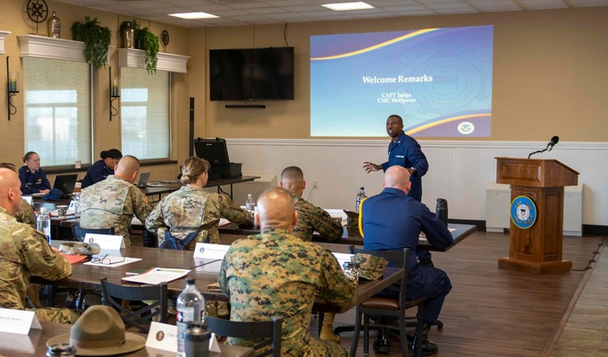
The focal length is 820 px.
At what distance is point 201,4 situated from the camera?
11284 mm

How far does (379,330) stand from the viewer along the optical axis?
577cm

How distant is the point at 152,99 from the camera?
1333 centimetres

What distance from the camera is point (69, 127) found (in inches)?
448

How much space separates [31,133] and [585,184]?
769 centimetres

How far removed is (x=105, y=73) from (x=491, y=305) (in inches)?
276

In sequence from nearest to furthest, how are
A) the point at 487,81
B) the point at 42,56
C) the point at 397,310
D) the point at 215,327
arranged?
the point at 215,327 < the point at 397,310 < the point at 42,56 < the point at 487,81

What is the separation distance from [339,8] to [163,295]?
346 inches

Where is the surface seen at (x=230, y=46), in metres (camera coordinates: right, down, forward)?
(-1.25, -2.22, 13.93)

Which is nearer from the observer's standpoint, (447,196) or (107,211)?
(107,211)

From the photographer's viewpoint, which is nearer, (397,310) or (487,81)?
(397,310)

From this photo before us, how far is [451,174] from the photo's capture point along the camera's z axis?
41.1ft

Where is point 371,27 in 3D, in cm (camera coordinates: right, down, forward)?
(104, -235, 1300)

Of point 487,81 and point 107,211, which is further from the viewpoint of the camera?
point 487,81

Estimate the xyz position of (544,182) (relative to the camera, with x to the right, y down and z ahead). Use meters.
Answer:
(2.44, 0.04, 8.52)

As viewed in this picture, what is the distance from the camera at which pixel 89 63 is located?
11.5m

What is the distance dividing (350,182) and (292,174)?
7.45m

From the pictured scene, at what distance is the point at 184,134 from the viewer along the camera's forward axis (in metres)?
14.2

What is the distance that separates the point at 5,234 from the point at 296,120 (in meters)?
10.0

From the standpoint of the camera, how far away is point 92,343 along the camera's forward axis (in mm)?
2697

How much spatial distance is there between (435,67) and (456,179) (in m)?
1.71

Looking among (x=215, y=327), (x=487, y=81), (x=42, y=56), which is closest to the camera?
(x=215, y=327)

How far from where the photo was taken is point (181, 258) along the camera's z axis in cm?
492
